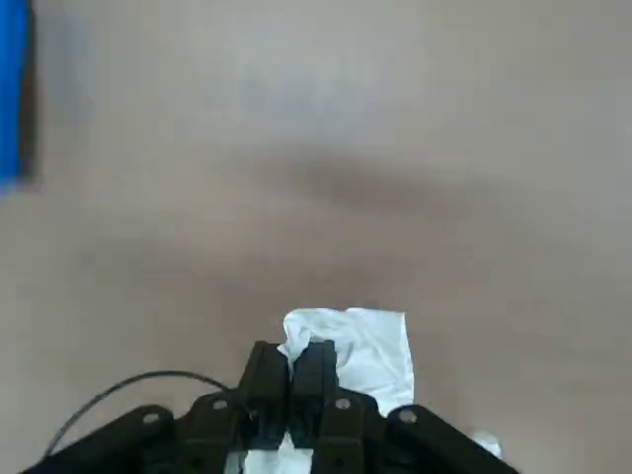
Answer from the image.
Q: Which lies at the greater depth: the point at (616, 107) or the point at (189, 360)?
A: The point at (189, 360).
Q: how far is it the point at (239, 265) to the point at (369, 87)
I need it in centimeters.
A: 20.6 cm.
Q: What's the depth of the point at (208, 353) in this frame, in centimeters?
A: 41.5 cm.
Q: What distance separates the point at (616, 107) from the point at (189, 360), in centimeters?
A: 47.7 cm.
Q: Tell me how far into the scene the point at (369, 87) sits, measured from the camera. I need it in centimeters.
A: 32.6 cm.
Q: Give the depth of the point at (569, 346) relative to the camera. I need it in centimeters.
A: 39.8 cm.
